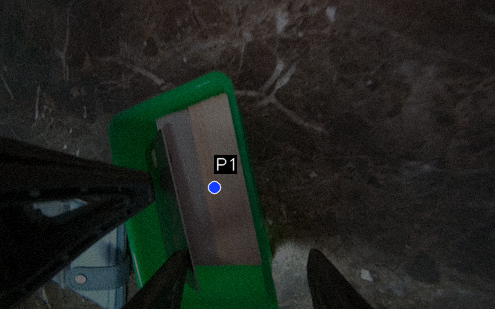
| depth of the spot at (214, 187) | 93 mm |
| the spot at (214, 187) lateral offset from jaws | left 16 mm |
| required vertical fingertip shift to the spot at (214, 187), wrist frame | up 34 mm |
